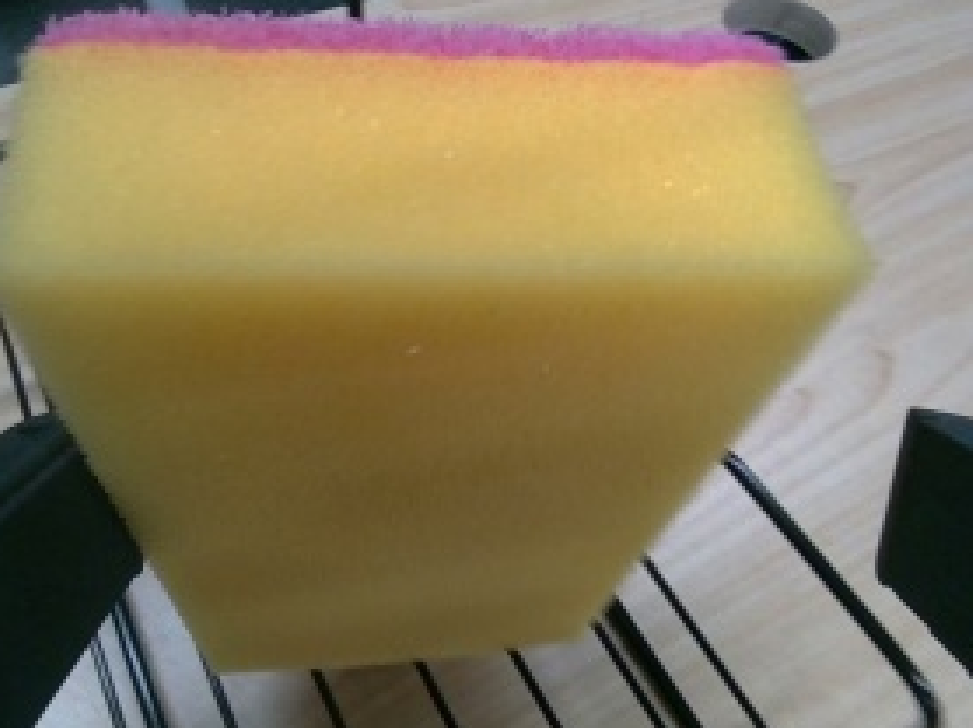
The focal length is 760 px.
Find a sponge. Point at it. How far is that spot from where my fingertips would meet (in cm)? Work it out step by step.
Where the fingertips would meet: at (495, 436), depth ~ 11.4 cm
Sponge: at (418, 341), depth ~ 6.2 cm
Ahead = object depth - fingertip depth = 6.2 - 11.4 = -5.2 cm
Right of the fingertips ~ -1.1 cm
Down from the fingertips ~ -1.1 cm
Straight-line distance = sqrt(ahead**2 + right**2 + down**2) = sqrt((-5.2)**2 + (-1.1)**2 + (-1.1)**2) = 5.4 cm
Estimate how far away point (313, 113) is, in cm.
6.2
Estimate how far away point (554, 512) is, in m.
0.092
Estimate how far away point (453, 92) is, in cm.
6.4
